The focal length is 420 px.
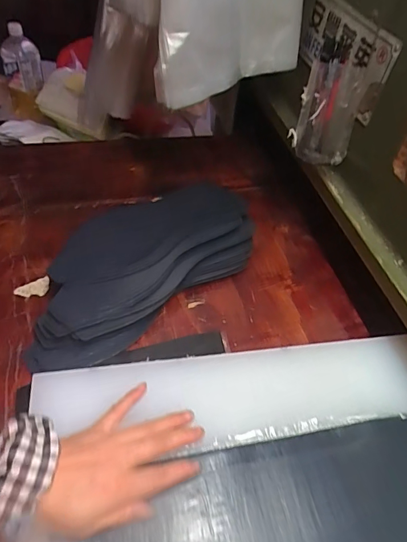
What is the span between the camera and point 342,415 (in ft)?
1.433

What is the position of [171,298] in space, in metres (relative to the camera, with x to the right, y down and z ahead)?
(-0.042, 0.037, 0.556)

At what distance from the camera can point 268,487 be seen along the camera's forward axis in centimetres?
38.8

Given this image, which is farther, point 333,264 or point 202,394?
point 333,264

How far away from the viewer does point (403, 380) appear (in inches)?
18.57

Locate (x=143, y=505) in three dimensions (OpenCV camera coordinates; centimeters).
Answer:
(-5.1, 20.0, 35.7)

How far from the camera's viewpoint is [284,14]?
1.987ft

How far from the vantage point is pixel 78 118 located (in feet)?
3.489

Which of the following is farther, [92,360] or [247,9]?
[247,9]

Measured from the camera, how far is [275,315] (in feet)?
1.859

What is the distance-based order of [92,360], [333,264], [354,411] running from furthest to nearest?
[333,264], [92,360], [354,411]

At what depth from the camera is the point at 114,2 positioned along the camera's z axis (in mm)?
568

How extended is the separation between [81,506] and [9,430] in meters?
0.084

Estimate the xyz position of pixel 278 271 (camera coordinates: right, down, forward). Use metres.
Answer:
(0.109, 0.001, 0.613)

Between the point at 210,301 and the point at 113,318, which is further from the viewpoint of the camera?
the point at 210,301

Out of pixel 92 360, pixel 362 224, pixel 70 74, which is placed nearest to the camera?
pixel 92 360

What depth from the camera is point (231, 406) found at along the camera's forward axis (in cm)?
43.4

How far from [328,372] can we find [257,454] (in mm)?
125

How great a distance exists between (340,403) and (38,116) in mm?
1059

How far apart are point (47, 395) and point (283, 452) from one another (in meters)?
0.247

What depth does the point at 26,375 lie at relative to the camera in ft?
1.537

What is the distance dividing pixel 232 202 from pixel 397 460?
1.402ft

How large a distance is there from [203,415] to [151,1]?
1.732 feet
